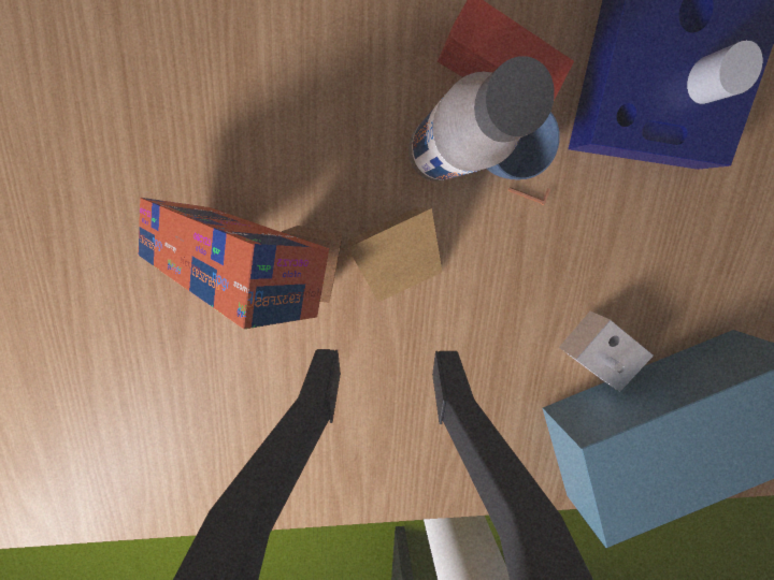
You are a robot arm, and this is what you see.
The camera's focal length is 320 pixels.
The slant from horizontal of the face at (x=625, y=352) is 0°.
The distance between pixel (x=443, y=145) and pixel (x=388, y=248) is 8.3 cm.
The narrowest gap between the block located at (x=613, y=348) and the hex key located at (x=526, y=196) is 11.9 cm.
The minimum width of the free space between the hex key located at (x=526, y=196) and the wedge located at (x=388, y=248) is 7.9 cm.
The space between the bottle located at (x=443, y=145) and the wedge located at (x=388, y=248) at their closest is 2.5 cm.
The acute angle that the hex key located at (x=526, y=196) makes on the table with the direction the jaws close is 18°.
